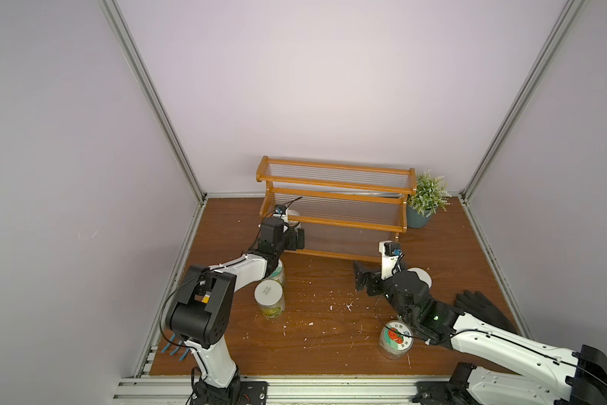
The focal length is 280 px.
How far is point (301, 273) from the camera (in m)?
0.994
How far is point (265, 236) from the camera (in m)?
0.757
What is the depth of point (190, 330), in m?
0.486
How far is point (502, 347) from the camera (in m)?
0.486
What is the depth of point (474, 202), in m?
1.232
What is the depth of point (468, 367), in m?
0.664
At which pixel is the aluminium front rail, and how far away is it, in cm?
(326, 399), 75.4 cm
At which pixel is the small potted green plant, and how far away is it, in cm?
(431, 197), 98.1 cm
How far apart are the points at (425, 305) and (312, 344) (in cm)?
39.7
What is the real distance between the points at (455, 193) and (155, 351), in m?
1.299
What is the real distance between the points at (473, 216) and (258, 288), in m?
0.957
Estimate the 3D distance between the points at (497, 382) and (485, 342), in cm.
15.8
